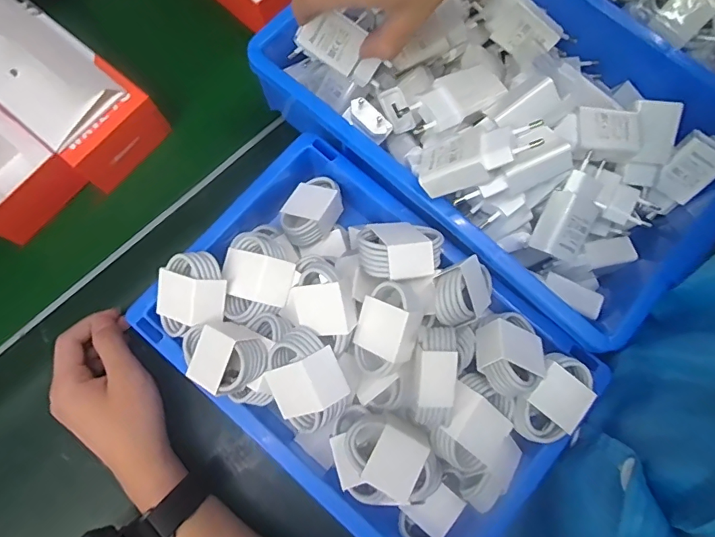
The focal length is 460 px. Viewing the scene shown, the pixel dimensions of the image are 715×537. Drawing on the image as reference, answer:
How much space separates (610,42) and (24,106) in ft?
1.70

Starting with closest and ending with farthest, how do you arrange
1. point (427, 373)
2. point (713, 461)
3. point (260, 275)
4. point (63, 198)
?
point (713, 461) → point (427, 373) → point (260, 275) → point (63, 198)

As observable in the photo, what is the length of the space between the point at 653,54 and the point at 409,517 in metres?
0.42

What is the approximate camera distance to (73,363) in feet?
1.13

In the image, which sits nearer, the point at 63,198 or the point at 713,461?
the point at 713,461

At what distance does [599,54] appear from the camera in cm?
40.6

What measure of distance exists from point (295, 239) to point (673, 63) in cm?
34.2

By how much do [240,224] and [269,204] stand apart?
0.03m

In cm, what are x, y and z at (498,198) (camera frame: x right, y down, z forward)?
(10.1, -5.0, 32.7)

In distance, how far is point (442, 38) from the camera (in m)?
0.37

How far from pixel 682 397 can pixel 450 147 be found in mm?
210

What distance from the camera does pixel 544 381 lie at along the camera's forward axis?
0.32m

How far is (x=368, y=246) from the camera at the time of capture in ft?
1.04

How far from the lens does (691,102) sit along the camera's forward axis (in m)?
0.38

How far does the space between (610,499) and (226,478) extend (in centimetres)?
28.1

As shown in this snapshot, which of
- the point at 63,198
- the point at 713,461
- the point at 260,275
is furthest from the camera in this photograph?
the point at 63,198

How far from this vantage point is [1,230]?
404mm

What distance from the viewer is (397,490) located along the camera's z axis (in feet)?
0.98

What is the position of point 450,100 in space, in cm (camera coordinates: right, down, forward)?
(6.7, -12.1, 32.9)

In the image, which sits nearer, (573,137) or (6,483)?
(573,137)

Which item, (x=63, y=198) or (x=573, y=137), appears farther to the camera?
(x=63, y=198)

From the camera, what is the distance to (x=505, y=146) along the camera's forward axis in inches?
11.55

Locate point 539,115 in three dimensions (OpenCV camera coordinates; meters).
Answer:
(0.134, -0.112, 0.336)
